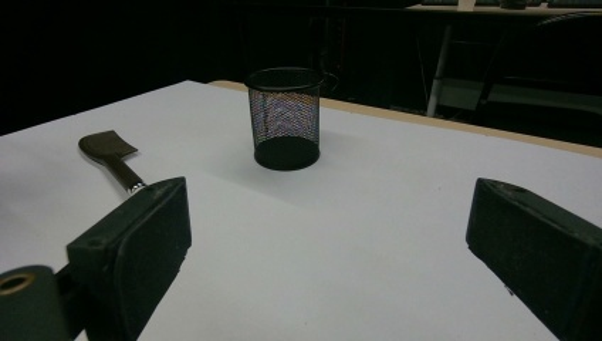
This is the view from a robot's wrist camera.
camera-nearest of the surface at (330, 80) and the surface at (270, 280): the surface at (270, 280)
the surface at (507, 98) distance from lens: 143.8 cm
the surface at (294, 320) z distance from camera: 20.2 cm
the surface at (457, 141) depth estimate: 41.6 cm
